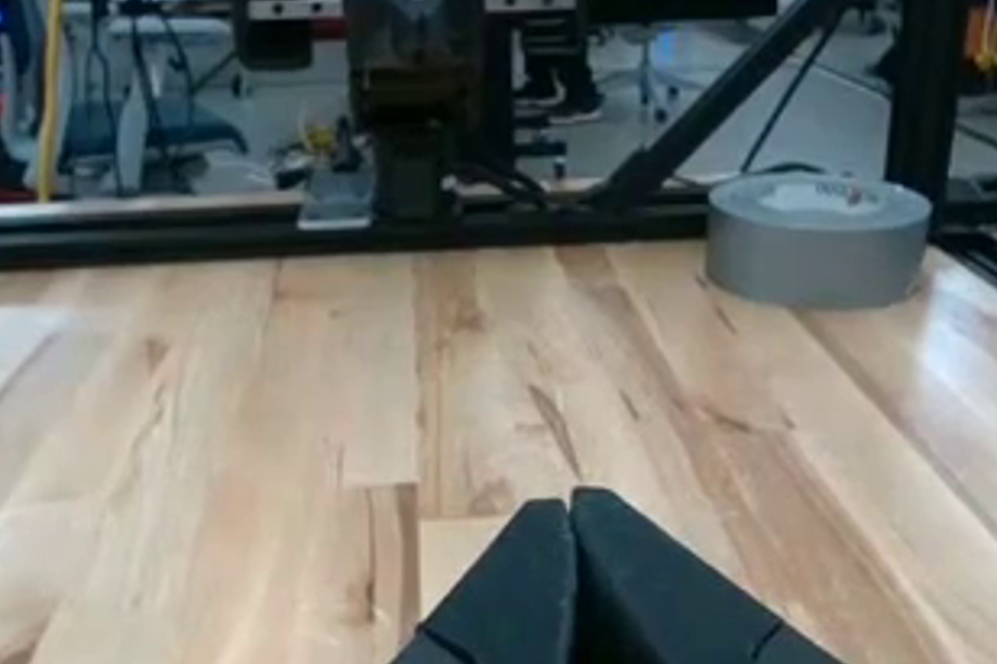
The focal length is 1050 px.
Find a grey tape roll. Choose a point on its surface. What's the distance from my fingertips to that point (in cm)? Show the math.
Where the fingertips would meet: pixel (581, 539), depth ≈ 11.0 cm
Grey tape roll: pixel (817, 238), depth ≈ 61.6 cm
Forward = object depth - fingertip depth = 61.6 - 11.0 = 50.6 cm
Right of the fingertips ≈ 18.5 cm
Down from the fingertips ≈ -8.8 cm
Distance = √(forward² + right² + down²) = √(50.6² + 18.5² + (-8.8)²) = 54.6 cm
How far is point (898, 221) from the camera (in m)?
0.629
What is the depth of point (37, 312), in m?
0.645
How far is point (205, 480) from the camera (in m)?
0.467
